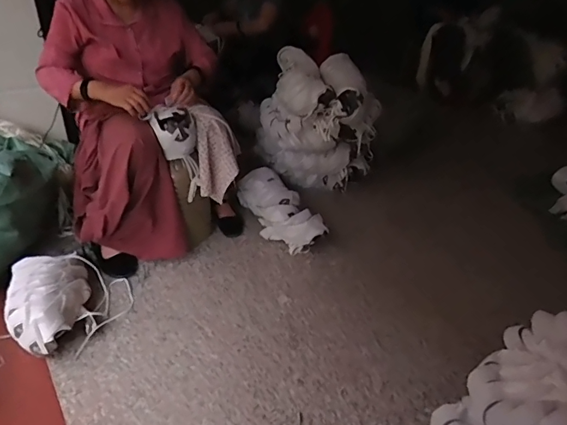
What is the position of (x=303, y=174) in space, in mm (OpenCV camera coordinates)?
(82, -158, 1768)

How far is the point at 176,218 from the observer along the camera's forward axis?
1.376 meters

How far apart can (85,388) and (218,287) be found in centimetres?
44.4

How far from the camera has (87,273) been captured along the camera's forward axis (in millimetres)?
1261

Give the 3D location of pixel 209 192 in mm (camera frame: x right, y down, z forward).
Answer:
(-235, -65, 1372)

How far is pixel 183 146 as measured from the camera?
130.3cm

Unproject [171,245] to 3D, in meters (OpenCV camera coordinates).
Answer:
(-0.362, 0.106, 1.392)

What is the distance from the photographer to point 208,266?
1.400 metres

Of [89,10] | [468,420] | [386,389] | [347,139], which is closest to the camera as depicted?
[468,420]

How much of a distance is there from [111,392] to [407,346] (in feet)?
2.465

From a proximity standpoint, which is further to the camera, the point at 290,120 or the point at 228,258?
the point at 290,120

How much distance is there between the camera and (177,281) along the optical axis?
4.364 feet

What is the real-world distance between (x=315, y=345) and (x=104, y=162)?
2.693ft

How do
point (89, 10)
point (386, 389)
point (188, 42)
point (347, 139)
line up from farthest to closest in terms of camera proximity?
point (347, 139), point (188, 42), point (89, 10), point (386, 389)

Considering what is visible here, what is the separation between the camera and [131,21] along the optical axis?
1469 millimetres

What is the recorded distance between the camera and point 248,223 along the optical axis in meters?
1.620

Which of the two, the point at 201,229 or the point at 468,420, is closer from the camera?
the point at 468,420

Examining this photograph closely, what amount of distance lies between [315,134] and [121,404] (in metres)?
1.116

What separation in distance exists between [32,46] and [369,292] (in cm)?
149.8

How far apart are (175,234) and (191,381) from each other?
502 mm

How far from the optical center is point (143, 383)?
102.7cm

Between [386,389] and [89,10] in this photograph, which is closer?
[386,389]

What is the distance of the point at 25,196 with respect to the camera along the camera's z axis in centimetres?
115.8
